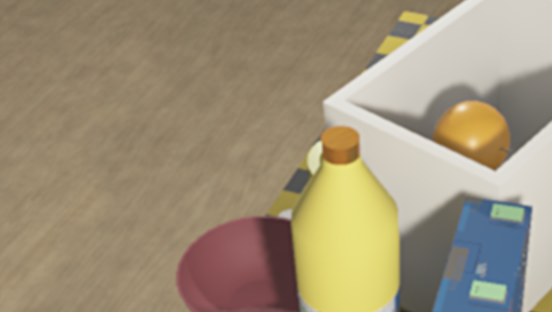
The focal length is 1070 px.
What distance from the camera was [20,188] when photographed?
264.1cm

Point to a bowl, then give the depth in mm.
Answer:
(242, 277), 1142 mm

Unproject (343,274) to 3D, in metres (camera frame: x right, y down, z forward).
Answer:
(0.054, 0.095, 0.850)

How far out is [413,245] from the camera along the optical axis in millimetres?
1027

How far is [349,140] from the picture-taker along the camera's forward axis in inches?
32.12

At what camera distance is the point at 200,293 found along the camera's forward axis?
3.634 feet

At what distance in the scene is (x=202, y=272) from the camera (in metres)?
1.123

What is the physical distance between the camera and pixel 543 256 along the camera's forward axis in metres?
1.043

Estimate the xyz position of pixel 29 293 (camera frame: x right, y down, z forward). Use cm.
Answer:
(-53.1, 29.9, 235.4)

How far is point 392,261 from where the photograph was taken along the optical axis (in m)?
0.869

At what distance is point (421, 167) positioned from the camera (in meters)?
0.958
